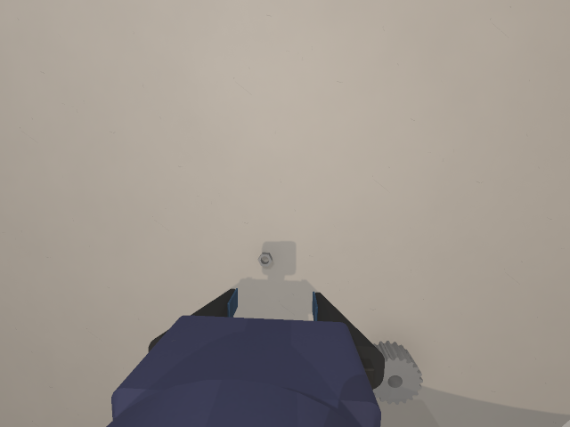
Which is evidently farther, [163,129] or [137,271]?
[137,271]

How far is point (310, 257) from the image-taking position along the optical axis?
23.7 centimetres

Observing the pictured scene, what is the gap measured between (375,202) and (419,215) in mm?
45

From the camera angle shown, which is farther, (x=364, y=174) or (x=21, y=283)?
(x=21, y=283)

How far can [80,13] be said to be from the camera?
0.705 ft

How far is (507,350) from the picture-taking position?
0.24 metres

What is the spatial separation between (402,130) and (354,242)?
116 millimetres

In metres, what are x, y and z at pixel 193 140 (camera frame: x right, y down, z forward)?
(-0.091, -0.073, 0.226)

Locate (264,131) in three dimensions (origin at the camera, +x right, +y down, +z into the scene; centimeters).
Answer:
(-2.0, -8.0, 22.1)

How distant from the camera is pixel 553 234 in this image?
219 mm

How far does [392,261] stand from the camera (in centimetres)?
23.2

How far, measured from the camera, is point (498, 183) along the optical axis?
0.21 meters

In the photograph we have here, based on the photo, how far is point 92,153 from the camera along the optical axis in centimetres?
23.4

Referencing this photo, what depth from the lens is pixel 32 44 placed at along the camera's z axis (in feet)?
0.73

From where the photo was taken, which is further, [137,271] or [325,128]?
[137,271]

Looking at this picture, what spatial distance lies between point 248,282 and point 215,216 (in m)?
0.08

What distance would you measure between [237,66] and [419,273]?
273 millimetres

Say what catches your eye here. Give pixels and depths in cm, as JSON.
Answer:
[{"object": "gear", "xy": [401, 367], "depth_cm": 22.4}, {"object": "nut", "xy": [264, 262], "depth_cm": 23.8}]
